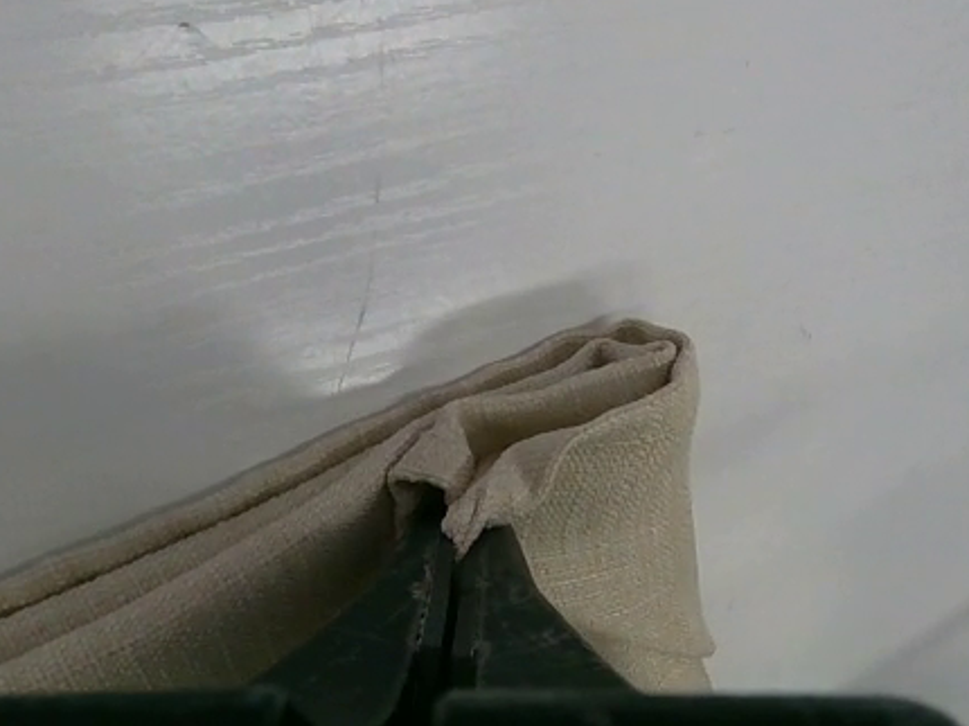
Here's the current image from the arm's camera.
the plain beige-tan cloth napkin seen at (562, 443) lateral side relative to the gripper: Right
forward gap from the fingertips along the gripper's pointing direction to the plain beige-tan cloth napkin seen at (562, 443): 0.7 centimetres
